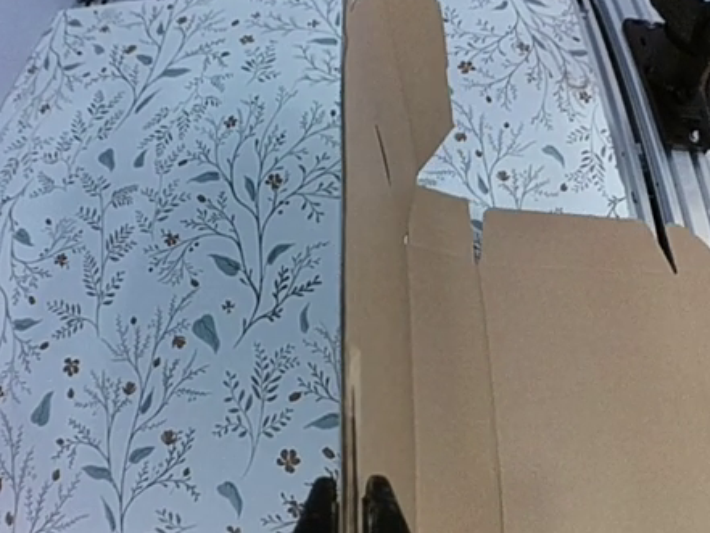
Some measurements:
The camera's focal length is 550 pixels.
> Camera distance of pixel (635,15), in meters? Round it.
Looks like 0.57 m.
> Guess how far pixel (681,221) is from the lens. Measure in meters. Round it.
That's 0.44 m.
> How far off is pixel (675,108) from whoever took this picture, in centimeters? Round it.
49 cm.
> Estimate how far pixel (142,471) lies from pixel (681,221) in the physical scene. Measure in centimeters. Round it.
I get 50 cm.
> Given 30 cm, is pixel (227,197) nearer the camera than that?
no
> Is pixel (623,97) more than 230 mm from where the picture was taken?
yes
